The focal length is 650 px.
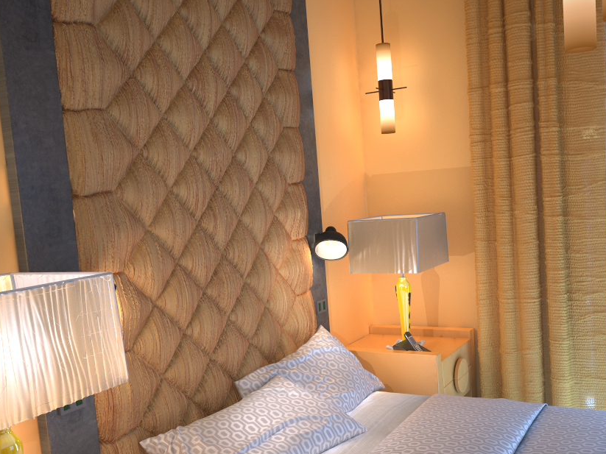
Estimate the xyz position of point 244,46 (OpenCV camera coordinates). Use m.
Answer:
(-0.27, -0.84, 3.11)

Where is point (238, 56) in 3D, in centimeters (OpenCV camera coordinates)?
(-29, -78, 305)

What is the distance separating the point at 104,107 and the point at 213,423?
125 cm

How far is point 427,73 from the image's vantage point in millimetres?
4065

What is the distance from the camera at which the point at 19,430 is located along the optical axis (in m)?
2.12

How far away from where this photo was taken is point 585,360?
3571mm

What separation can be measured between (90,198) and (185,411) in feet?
3.14

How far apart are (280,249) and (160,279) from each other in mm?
843

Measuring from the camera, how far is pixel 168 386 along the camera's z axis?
2.58m

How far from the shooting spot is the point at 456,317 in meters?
4.08

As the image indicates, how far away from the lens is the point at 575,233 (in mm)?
3540

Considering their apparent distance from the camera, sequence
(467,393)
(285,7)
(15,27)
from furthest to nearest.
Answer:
(467,393) > (285,7) > (15,27)

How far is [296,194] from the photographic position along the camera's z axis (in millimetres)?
3434

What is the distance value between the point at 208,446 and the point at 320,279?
1458mm

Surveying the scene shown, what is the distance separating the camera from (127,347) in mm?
2409

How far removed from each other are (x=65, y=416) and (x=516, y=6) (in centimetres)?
300

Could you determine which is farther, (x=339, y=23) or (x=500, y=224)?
(x=339, y=23)

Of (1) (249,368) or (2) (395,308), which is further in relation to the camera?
(2) (395,308)

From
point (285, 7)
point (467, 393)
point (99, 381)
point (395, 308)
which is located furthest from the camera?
point (395, 308)

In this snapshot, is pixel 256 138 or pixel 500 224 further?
pixel 500 224

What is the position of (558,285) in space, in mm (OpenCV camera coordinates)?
(1411, 320, 3536)

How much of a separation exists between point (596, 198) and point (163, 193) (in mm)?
2296

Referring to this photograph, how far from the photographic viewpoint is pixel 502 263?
3.68 metres
